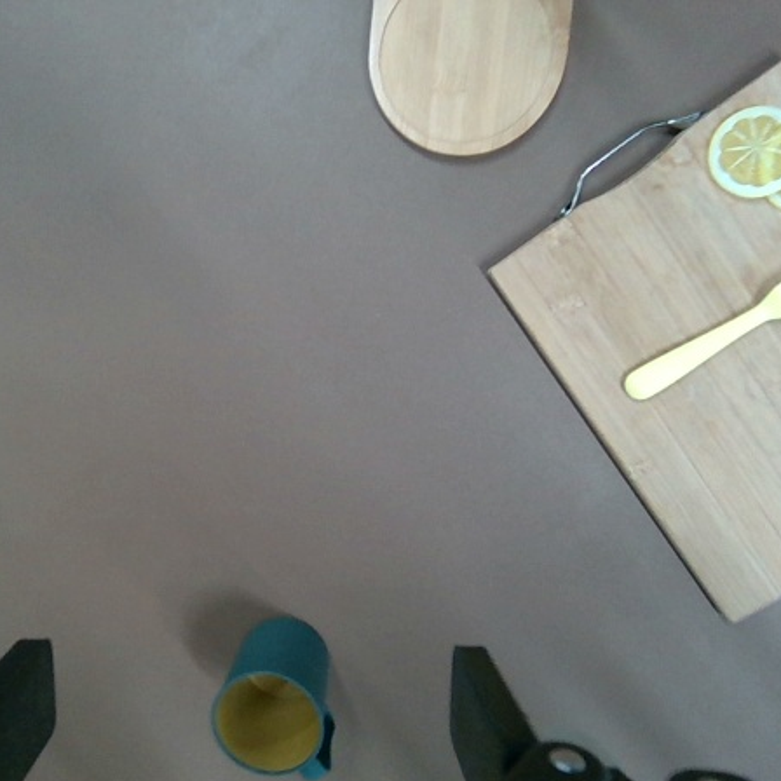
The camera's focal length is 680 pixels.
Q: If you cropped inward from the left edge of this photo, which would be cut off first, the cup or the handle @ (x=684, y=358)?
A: The cup.
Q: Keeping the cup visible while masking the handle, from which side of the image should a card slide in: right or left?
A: Right.
